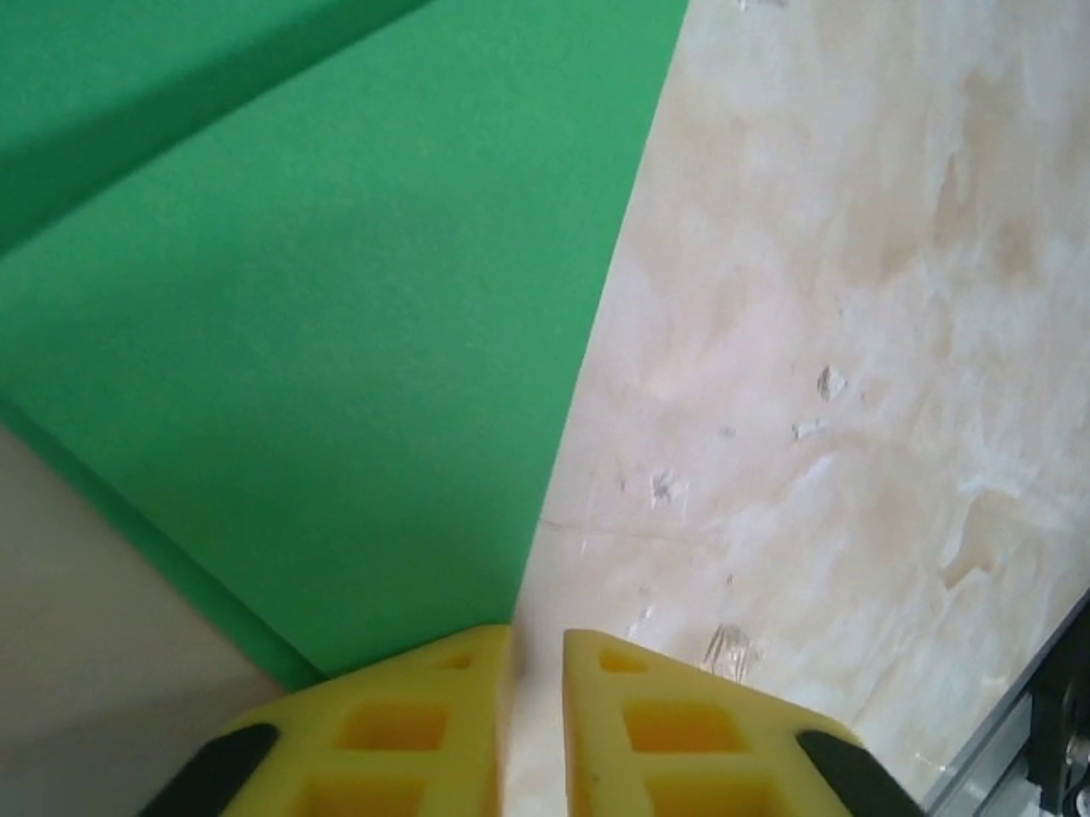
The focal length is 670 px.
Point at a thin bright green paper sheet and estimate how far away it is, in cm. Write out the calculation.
Location: (297, 348)
Endpoints: (61, 221), (577, 368)
Size in the image = √((577 − 61)² + (368 − 221)²) = 537 px
Physical size ≈ 5.7 cm
Depth = focal length × physical size ÷ size in the image = 670 × 5.7 ÷ 537 = 7.1 cm
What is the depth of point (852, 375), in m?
0.14
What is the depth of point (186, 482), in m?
0.06
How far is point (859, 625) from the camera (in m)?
0.16
